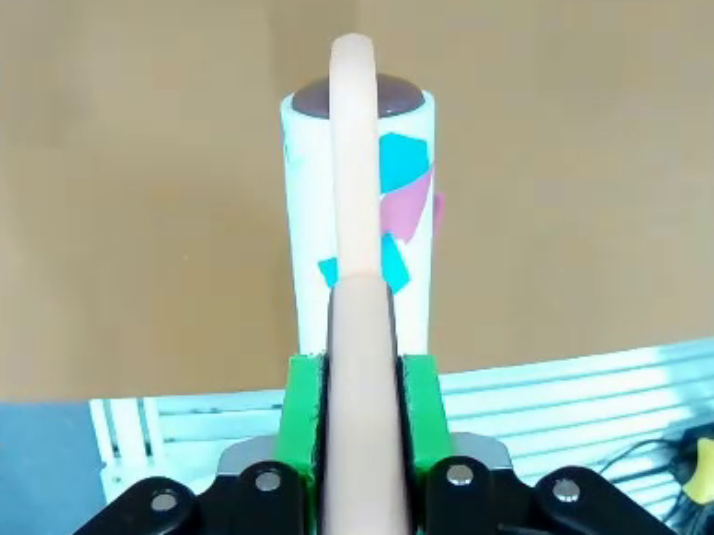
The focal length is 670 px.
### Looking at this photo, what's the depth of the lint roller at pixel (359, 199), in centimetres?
15.5

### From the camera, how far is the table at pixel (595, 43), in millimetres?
388

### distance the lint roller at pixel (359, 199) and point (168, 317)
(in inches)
11.3

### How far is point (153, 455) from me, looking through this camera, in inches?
21.5

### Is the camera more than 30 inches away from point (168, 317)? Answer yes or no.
No.

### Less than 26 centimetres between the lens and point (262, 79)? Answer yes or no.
No.

